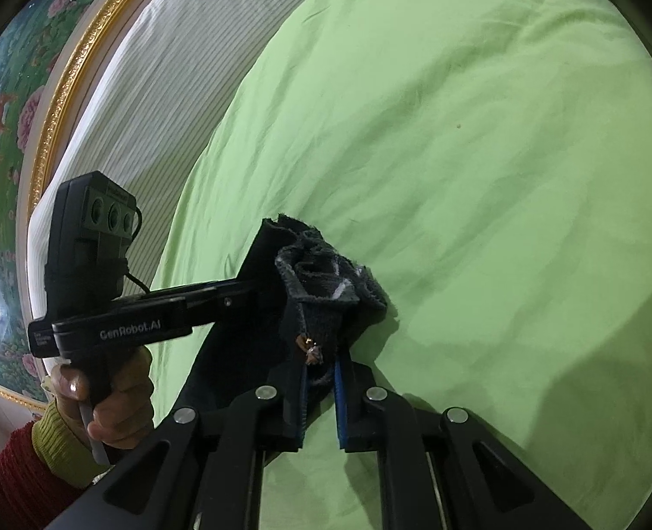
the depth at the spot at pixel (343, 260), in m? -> 0.13 m
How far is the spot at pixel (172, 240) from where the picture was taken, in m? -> 0.41 m
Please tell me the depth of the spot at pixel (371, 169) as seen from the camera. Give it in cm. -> 14 cm
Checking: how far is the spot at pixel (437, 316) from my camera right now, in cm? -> 10 cm
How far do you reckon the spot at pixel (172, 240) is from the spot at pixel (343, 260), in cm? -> 39 cm
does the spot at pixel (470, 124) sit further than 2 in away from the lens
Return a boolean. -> true
